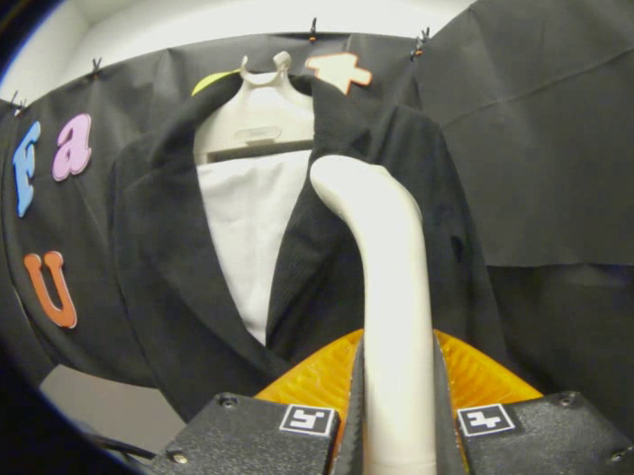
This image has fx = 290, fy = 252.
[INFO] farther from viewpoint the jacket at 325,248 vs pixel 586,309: pixel 586,309
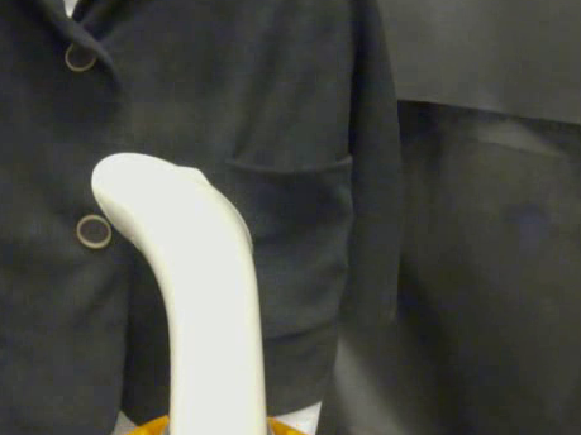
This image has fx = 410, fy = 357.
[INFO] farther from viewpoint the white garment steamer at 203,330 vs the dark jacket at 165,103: the dark jacket
